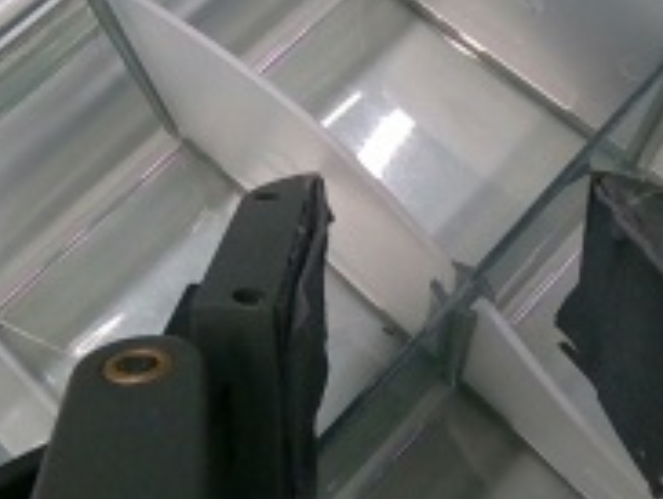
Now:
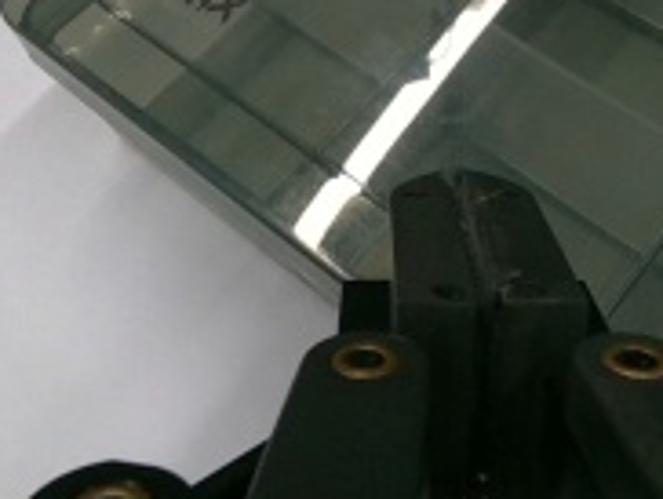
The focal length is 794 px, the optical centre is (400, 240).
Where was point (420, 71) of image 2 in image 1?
moved
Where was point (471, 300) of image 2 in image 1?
on the gripper
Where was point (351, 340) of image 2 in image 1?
on the gripper
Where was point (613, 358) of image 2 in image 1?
on the gripper
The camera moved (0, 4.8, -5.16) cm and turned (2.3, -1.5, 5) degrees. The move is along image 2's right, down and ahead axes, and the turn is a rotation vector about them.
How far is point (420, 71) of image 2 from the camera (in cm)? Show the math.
Match in image 1: it moved, so can't triangulate
Depth by eye: about 13.8 cm
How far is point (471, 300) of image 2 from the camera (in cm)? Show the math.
Match in image 1: it moves with the camera, so can't triangulate
Depth by eye: about 8.3 cm
